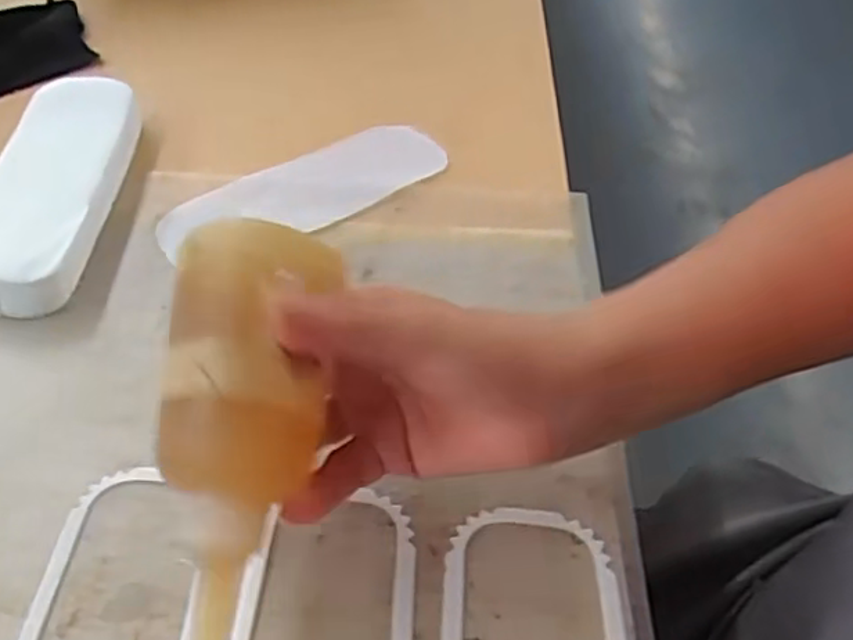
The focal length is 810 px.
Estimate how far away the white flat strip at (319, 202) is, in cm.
51.5
